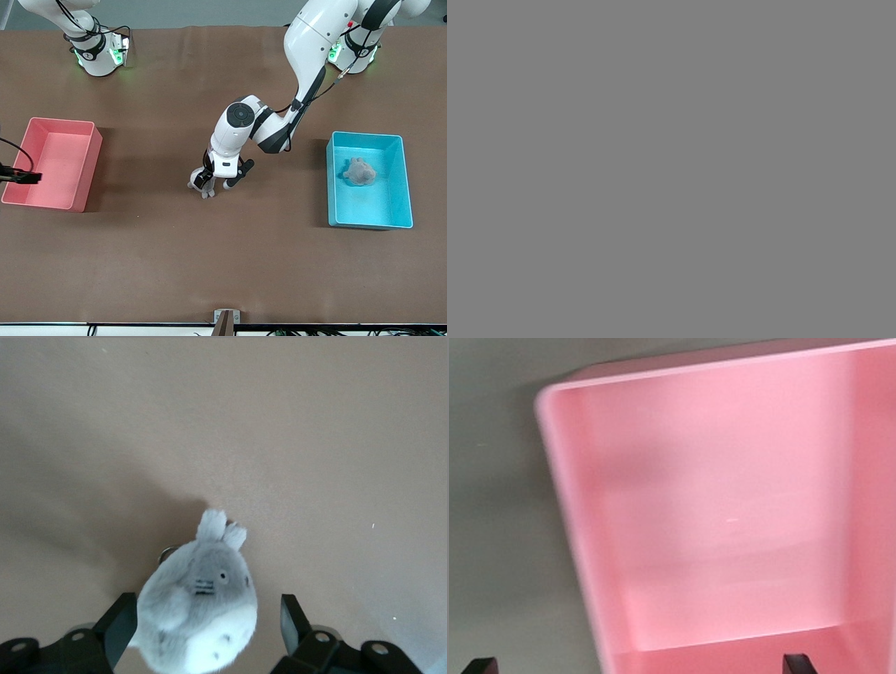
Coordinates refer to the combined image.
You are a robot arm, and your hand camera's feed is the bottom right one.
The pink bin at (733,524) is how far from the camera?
approximately 45.0 cm
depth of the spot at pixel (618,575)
approximately 46.7 cm
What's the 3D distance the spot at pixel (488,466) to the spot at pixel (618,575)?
approximately 15.7 cm
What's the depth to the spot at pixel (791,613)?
approximately 50.3 cm
